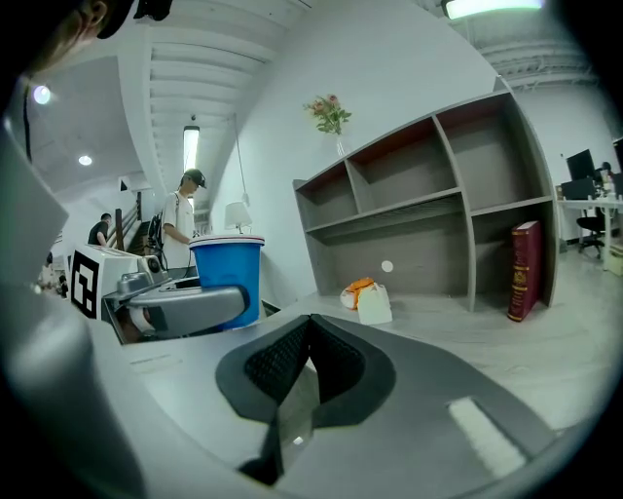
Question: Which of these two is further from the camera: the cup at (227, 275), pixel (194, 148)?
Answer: pixel (194, 148)

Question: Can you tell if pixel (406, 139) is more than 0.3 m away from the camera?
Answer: yes

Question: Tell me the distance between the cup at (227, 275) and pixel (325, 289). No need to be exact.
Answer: About 68 cm, straight-line.

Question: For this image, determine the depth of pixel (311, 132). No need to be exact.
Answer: The camera is 72 cm from pixel (311, 132).

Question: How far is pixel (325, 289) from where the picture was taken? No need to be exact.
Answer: The camera is 75 cm from pixel (325, 289).

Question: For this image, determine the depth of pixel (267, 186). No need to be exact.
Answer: About 117 cm.

